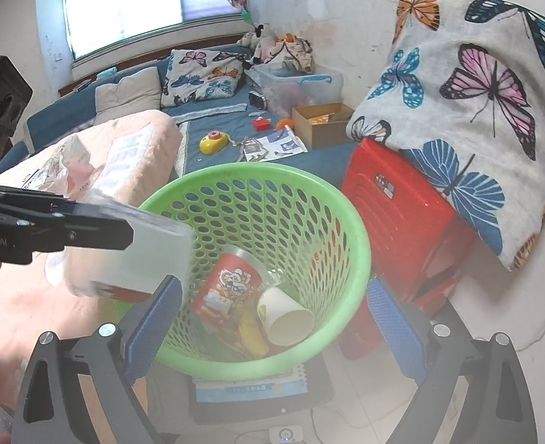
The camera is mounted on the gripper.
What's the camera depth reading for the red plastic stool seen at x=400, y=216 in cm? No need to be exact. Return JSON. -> {"answer_cm": 40}
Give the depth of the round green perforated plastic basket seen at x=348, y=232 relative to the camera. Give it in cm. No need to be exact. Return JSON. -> {"answer_cm": 25}
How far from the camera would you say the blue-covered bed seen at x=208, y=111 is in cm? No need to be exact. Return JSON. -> {"answer_cm": 134}
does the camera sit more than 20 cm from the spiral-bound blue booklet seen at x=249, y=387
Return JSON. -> {"answer": true}
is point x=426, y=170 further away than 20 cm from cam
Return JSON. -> {"answer": true}
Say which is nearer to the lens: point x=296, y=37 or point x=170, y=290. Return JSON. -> {"answer": "point x=170, y=290"}
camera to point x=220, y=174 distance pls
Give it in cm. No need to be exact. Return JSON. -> {"answer_cm": 33}
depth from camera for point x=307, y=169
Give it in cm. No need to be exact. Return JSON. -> {"answer_cm": 83}
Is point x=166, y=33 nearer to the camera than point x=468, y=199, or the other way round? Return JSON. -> {"answer": "point x=468, y=199"}
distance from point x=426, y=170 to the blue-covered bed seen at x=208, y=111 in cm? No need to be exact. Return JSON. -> {"answer_cm": 131}
